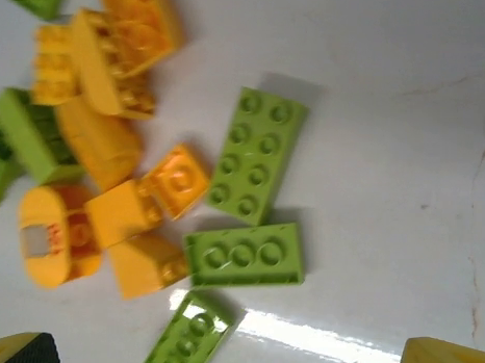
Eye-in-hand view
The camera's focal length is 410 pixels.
> How should the gripper move laterally to back off from the green lego at (266,123): to the right or to the left? Format: JSON
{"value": "left"}
> Which side of the long green brick at (201,322) are the gripper jaws on in the image, right or left? Format: JSON
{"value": "right"}
> Would the fingertips end up beyond the long green brick at (201,322) if the gripper moved forward exactly 50 mm? Format: JSON
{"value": false}
